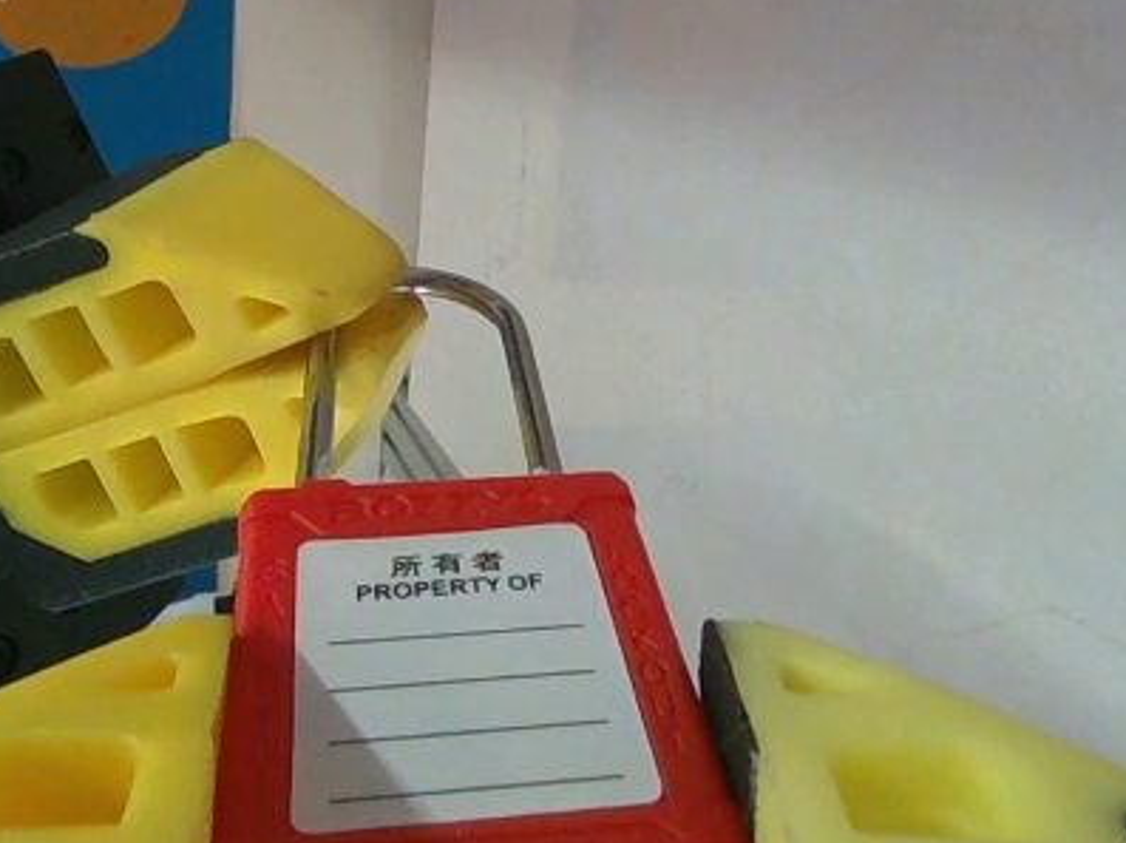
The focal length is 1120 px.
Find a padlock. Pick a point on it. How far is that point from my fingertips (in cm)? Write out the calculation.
Where the fingertips would meet: pixel (486, 682), depth ~ 9.4 cm
Padlock: pixel (466, 759), depth ~ 8.1 cm
Forward = object depth - fingertip depth = 8.1 - 9.4 = -1.3 cm
Right of the fingertips ~ -0.2 cm
Down from the fingertips ~ 0.1 cm
Total distance = sqrt(forward**2 + right**2 + down**2) = sqrt((-1.3)**2 + (-0.2)**2 + 0.1**2) = 1.3 cm
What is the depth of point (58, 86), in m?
0.202
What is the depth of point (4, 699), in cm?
7.6
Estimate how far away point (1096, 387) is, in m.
0.237
